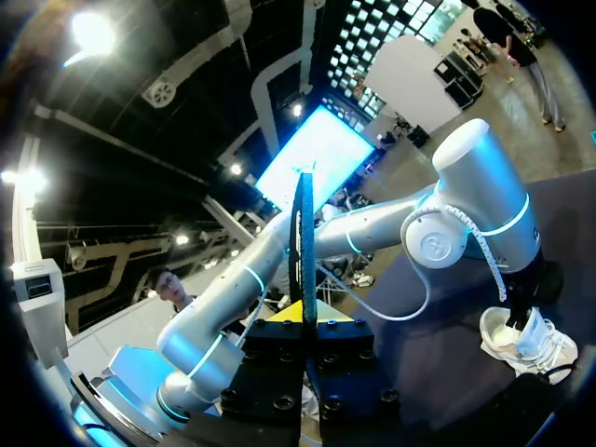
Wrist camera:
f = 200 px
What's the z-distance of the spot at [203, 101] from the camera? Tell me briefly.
The spot at [203, 101] appears at a camera distance of 360.1 centimetres.

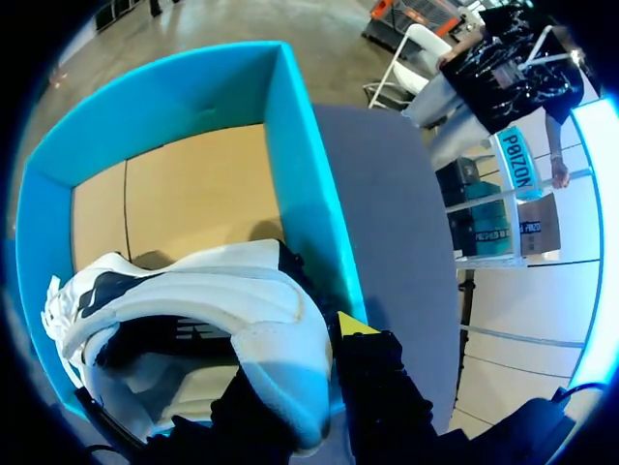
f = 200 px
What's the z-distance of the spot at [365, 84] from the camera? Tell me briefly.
The spot at [365, 84] appears at a camera distance of 135.5 centimetres.

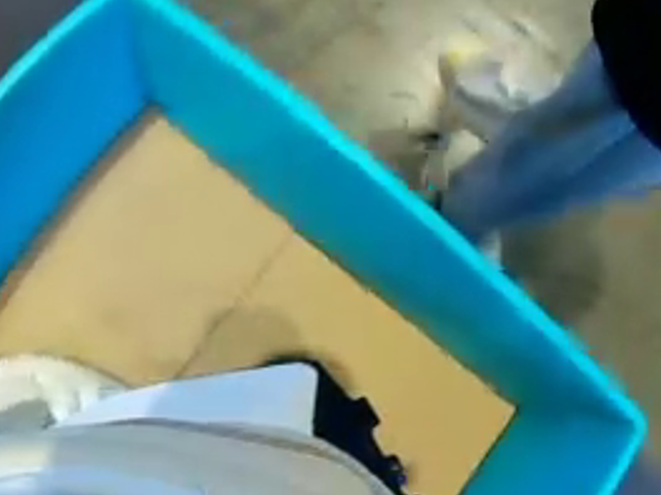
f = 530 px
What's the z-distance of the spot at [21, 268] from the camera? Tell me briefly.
The spot at [21, 268] appears at a camera distance of 32.4 centimetres.

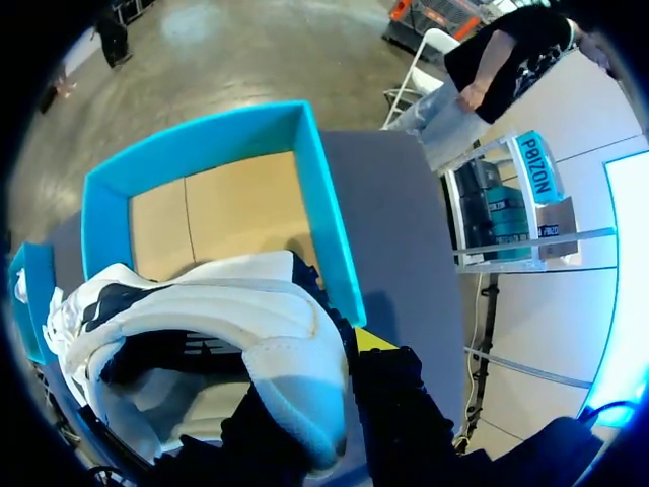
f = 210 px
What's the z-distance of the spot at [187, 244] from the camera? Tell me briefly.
The spot at [187, 244] appears at a camera distance of 29.7 centimetres.

